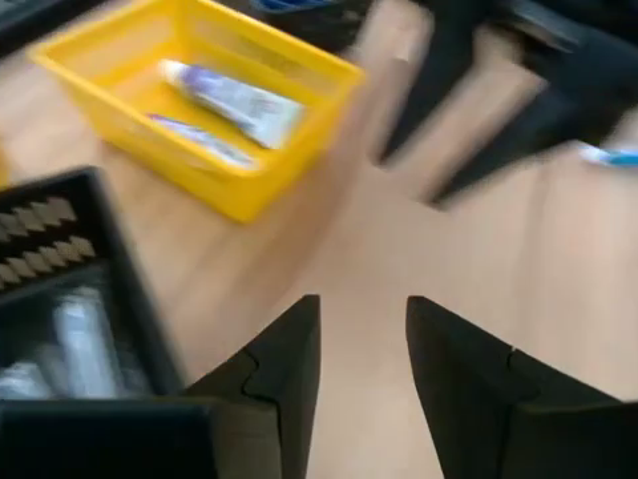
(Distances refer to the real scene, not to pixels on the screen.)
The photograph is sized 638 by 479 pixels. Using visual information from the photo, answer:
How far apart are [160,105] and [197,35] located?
0.184ft

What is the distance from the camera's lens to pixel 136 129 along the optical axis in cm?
22.9

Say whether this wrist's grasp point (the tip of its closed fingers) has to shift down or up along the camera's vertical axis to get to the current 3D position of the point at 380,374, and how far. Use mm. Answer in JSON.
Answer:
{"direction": "down", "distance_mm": 45}

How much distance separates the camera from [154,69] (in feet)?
0.98

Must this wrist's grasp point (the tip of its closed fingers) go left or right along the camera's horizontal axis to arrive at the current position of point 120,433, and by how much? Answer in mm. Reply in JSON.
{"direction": "left", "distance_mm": 28}

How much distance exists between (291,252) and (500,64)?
0.28 meters

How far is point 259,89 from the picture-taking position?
0.29 metres

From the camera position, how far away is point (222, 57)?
30.1cm

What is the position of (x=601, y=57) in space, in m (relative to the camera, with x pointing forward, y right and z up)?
(0.134, 0.090, 0.058)

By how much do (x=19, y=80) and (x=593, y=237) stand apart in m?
0.40

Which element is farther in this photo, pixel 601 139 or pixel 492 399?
pixel 601 139

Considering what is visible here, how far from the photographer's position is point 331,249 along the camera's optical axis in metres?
0.25

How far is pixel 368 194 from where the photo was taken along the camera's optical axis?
0.27 m

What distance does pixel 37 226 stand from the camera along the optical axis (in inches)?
7.69

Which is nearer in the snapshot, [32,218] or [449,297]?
[32,218]

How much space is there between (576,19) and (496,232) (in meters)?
0.14

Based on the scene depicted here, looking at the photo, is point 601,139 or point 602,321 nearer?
point 601,139

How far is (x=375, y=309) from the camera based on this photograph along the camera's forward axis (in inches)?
8.89

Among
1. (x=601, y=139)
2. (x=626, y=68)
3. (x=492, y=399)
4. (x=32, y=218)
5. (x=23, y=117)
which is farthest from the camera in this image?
(x=23, y=117)

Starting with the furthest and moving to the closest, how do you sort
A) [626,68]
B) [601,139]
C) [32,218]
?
1. [32,218]
2. [601,139]
3. [626,68]

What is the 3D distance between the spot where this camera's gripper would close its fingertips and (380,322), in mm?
116

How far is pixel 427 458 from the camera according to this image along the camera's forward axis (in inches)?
7.31

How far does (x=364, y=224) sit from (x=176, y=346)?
125mm

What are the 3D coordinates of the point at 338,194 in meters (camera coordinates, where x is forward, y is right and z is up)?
(0.270, 0.012, 0.028)

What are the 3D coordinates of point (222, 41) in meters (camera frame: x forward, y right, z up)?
(0.294, -0.065, 0.134)

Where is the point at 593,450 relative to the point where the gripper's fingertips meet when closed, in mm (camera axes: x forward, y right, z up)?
(-68, 15, -1)

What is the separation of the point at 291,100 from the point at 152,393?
0.20 meters
